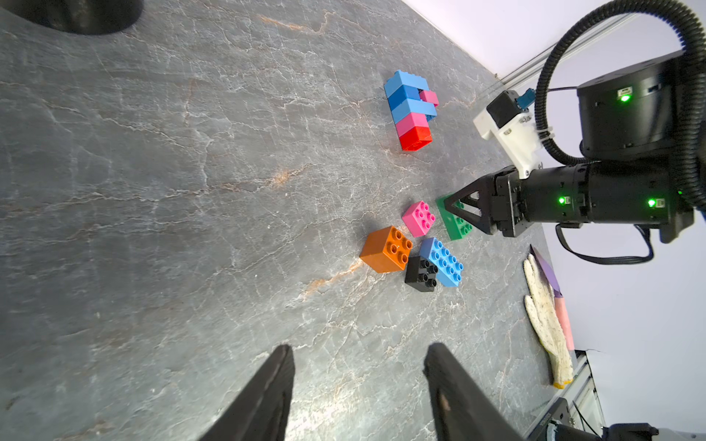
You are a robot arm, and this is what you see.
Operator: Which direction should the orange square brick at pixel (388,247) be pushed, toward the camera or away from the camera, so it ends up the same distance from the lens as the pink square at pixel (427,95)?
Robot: away from the camera
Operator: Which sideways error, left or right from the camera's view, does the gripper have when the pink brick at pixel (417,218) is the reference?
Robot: left
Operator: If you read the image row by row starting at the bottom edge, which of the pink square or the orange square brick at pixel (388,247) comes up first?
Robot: the orange square brick
